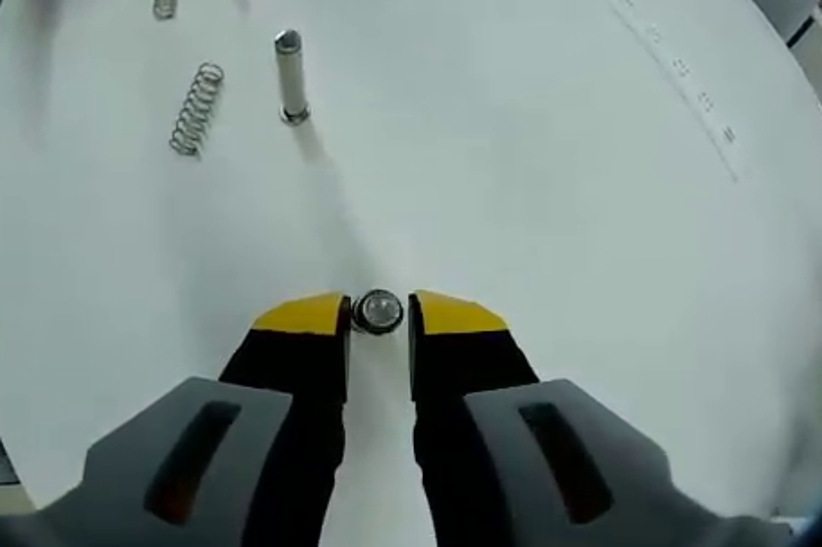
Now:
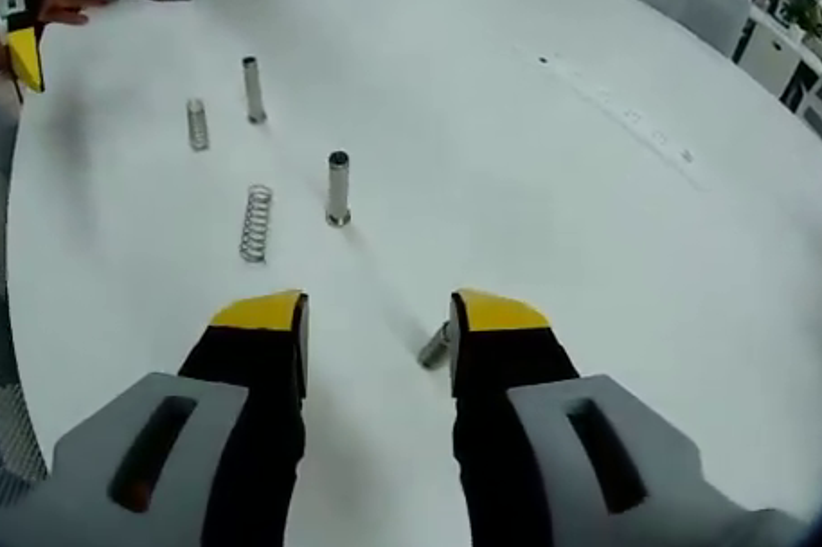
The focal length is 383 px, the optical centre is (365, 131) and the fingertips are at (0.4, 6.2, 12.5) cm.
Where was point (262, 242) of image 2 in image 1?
[199, 131]
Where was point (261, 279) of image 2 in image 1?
[192, 177]
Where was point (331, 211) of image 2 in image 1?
[286, 105]
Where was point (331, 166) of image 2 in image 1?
[279, 49]
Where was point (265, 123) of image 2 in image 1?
out of view
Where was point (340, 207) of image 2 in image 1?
[297, 101]
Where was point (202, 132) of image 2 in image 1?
out of view
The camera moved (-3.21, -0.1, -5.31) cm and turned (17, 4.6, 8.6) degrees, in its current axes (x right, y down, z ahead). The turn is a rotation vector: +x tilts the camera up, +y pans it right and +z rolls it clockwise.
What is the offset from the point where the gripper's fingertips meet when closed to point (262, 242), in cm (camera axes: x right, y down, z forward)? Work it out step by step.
Match in image 1: (199, 131)
Lens distortion: small
With the camera's turn undone = (199, 131) rotated by (-17, -4.6, -8.6) degrees = (161, 281)
Disparity in x = 161 - 262 = -101 px
Pixels from centre = 161 - 365 = -204 px
Depth = (focal length * move right - pixels from centre * move ahead) / disparity = (383 * (-3.21) - (-204) * (-5.31)) / (-101) = (-1229.43 - 1083.24) / (-101) = -2312.67 / (-101) = 22.9 cm
Right of the camera: about -6.6 cm
Down from the camera: about 7.1 cm
Offset = (right, down, depth) - fingertips = (-6.6, 7.1, 22.9) - (0.4, 6.2, 12.5) = (-7.0, 0.9, 10.4) cm
Between the fingers? no
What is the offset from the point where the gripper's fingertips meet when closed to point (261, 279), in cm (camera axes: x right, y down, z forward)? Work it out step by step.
Match in image 1: (192, 177)
Lens distortion: small
With the camera's turn undone = (192, 177) rotated by (-17, -4.6, -8.6) degrees = (153, 338)
Disparity in x = 153 - 261 = -108 px
Pixels from centre = 153 - 365 = -212 px
Depth = (focal length * move right - pixels from centre * move ahead) / disparity = (383 * (-3.21) - (-212) * (-5.31)) / (-108) = (-1229.43 - 1125.72) / (-108) = -2355.15 / (-108) = 21.8 cm
Right of the camera: about -6.5 cm
Down from the camera: about 9.2 cm
Offset = (right, down, depth) - fingertips = (-6.5, 9.2, 21.8) - (0.4, 6.2, 12.5) = (-6.9, 3.0, 9.3) cm
Between the fingers? no
